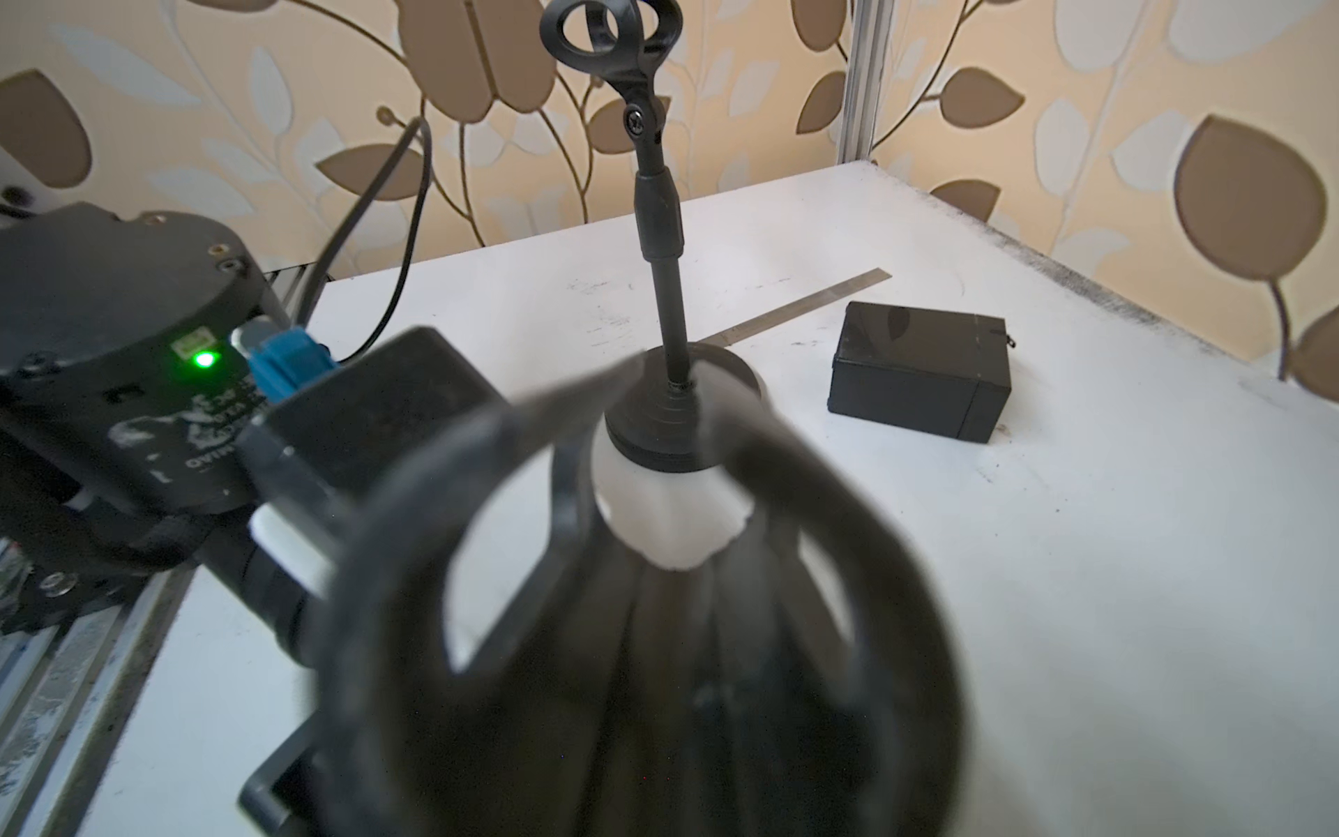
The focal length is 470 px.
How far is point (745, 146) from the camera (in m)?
0.640
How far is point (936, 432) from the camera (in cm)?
30.4
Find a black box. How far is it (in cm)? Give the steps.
Position in the image: (918, 364)
Edge pixels: (913, 429), (932, 310)
Span in pixels = sqrt((932 - 913)^2 + (429 - 310)^2) = 121 px
Physical span ≈ 7.8 cm
Depth = focal length * physical span / span in pixels = 470 * 7.8 / 121 = 30.3 cm
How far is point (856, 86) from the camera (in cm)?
61.5
